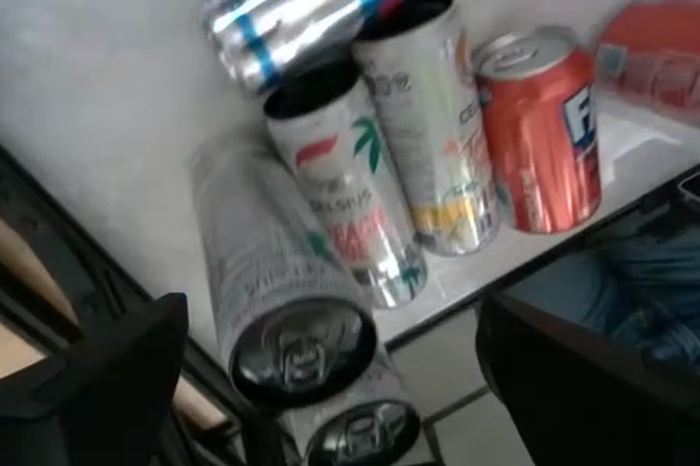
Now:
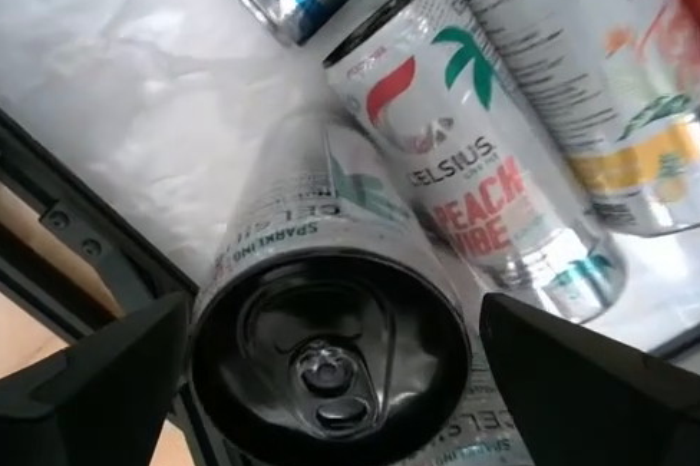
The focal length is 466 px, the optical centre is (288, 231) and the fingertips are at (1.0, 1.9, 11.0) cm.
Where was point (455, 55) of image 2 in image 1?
[362, 135]
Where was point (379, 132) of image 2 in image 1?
[299, 173]
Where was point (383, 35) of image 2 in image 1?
[322, 114]
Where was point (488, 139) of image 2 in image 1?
[370, 192]
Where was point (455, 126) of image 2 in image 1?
[352, 181]
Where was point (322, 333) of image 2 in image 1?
[301, 335]
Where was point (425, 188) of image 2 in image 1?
[323, 214]
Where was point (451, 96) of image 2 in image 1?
[354, 162]
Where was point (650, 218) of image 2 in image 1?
[444, 246]
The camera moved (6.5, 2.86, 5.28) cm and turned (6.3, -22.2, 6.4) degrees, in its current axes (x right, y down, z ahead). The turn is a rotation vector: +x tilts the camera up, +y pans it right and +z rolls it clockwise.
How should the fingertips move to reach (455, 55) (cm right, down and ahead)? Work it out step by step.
Same point in image 1: (362, 135)
Lens distortion: small
With the camera's turn undone = (362, 135) rotated by (-6.3, 22.2, -6.4) degrees = (556, 158)
Disparity in y = 158 − 55 = 103 px
Pixels from centre = 158 − 231 = -73 px
Depth = (focal length × move down − pixels from centre × move ahead) / disparity = (466 × 2.86 − (-73) × 5.28) / 103 = (1332.76 − (-385.44)) / 103 = 1718.2 / 103 = 16.7 cm
Right of the camera = (x − centre x) × depth / focal length = (455 − 288) × 16.7 / 466 = 6.0 cm
Down from the camera = (y − centre y) × depth / focal length = (55 − 231) × 16.7 / 466 = -6.3 cm
From the fingertips = (right, down, depth) − fingertips = (6.0, -6.3, 16.7) − (1.0, 1.9, 11.0) = (5.0, -8.2, 5.7) cm
Between the fingers? no
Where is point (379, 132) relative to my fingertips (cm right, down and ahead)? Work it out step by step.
Same point in image 1: (299, 173)
Lens distortion: small
With the camera's turn undone = (299, 173) rotated by (-6.3, 22.2, -6.4) degrees = (486, 211)
Disparity in x = 486 − 379 = 107 px
Pixels from centre = 486 − 288 = 198 px
Depth = (focal length × move right − pixels from centre × move ahead) / disparity = (466 × 6.5 − 198 × 5.28) / 107 = (3029 − 1045.44) / 107 = 1983.56 / 107 = 18.5 cm
Right of the camera = (x − centre x) × depth / focal length = (379 − 288) × 18.5 / 466 = 3.6 cm
Down from the camera = (y − centre y) × depth / focal length = (132 − 231) × 18.5 / 466 = -3.9 cm
From the fingertips = (right, down, depth) − fingertips = (3.6, -3.9, 18.5) − (1.0, 1.9, 11.0) = (2.6, -5.8, 7.5) cm
Between the fingers? no
